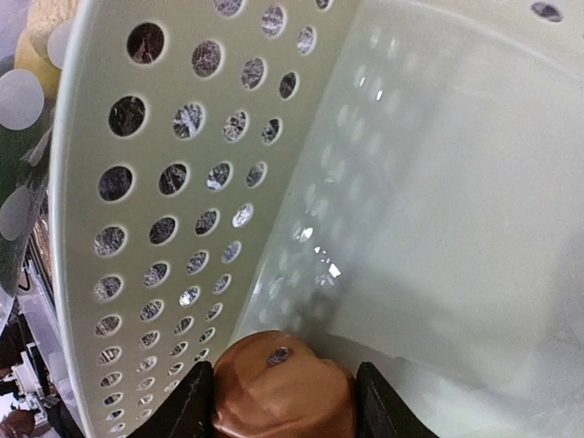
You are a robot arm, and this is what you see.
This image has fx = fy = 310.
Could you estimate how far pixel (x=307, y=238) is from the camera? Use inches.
4.5 inches
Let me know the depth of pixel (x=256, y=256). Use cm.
12.2 centimetres
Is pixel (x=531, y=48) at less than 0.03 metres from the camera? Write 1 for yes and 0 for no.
0
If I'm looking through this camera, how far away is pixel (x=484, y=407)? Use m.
0.083 metres
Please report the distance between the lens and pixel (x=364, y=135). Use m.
0.096 metres
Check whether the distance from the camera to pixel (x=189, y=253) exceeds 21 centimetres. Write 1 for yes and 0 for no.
0
